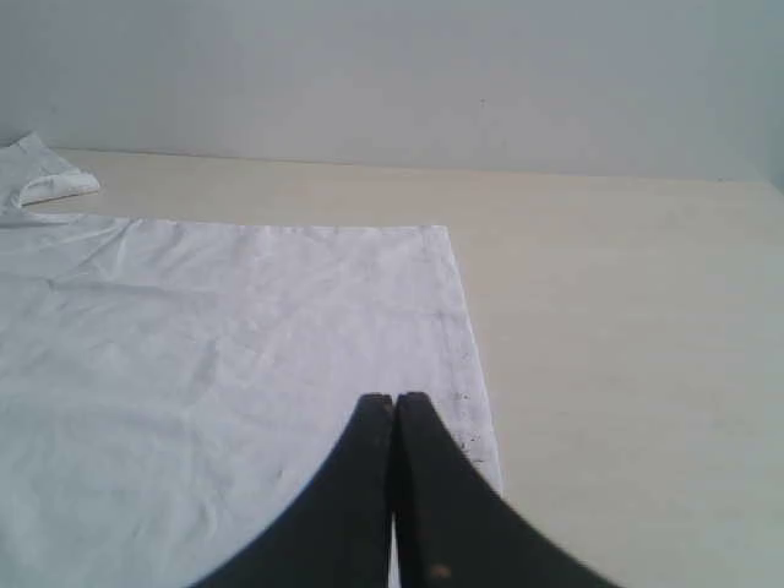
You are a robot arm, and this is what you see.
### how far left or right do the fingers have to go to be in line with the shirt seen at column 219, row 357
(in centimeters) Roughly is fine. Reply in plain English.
Lining my fingers up with the shirt seen at column 219, row 357 takes a sideways move of 11 cm left.

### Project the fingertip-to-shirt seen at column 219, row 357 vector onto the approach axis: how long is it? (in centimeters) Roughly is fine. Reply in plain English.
In the pointing direction, the distance still to close between the jaws and the shirt seen at column 219, row 357 is 25 cm.

